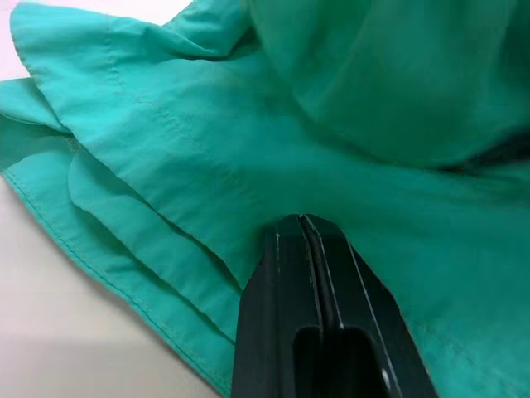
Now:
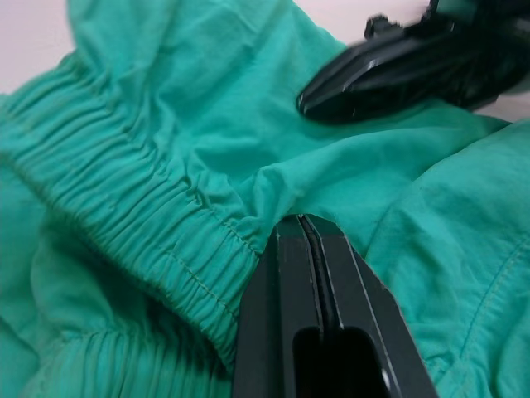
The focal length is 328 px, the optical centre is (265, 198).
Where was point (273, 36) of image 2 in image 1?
out of view
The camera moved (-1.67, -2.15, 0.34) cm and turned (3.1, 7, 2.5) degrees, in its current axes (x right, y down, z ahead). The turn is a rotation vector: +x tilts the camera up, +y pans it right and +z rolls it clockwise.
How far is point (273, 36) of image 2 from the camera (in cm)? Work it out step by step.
Same point in image 1: out of view, so can't triangulate
Depth by eye ~ 12.6 cm
